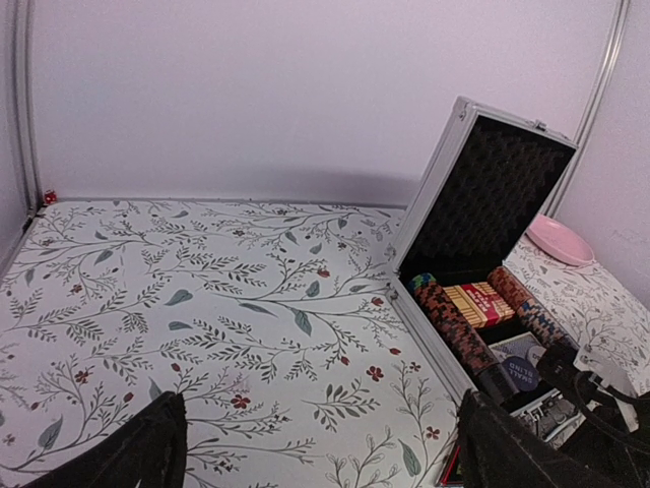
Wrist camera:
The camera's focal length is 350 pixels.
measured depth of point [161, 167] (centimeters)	49
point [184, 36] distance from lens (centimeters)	39
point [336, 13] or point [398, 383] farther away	point [336, 13]
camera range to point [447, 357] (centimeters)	30
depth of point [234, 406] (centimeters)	25
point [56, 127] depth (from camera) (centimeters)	39
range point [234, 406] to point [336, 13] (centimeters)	51
